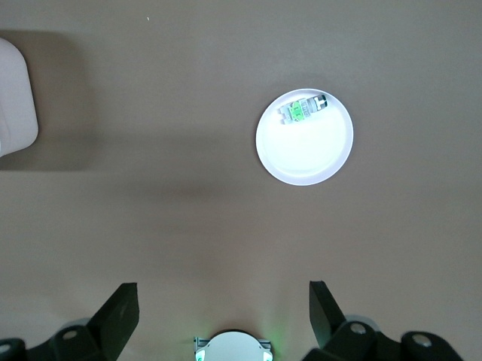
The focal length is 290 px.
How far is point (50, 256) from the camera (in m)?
0.65
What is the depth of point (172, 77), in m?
0.54
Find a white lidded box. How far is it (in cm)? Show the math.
Position in the image: (16, 98)
Opposite edges: (19, 51), (19, 150)
Size in the image = 150 - 51 = 99 px
Actual size ≈ 17.4 cm
Depth = focal length · actual size / size in the image = 290 · 17.4 / 99 = 51.0 cm
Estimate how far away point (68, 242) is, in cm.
63.7
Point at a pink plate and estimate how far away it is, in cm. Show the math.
Position in the image: (304, 155)
Opposite edges: (255, 137), (353, 137)
Size in the image = 353 - 255 = 98 px
Actual size ≈ 18.6 cm
Depth = focal length · actual size / size in the image = 290 · 18.6 / 98 = 55.0 cm
